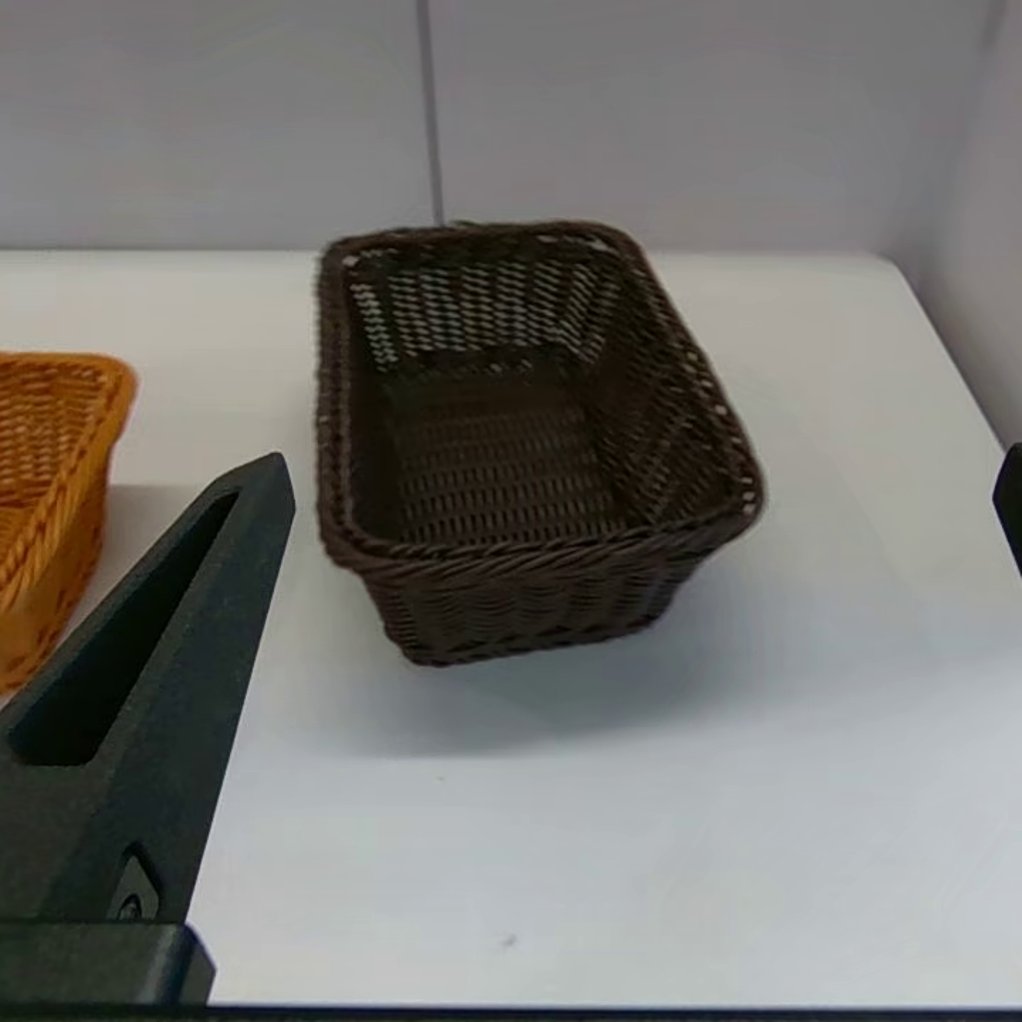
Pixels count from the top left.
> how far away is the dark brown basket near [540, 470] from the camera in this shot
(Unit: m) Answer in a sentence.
The camera is separated from the dark brown basket near [540, 470] by 0.551 m.
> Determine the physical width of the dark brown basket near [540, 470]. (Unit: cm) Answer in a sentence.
The real-world width of the dark brown basket near [540, 470] is close to 19.9 cm.
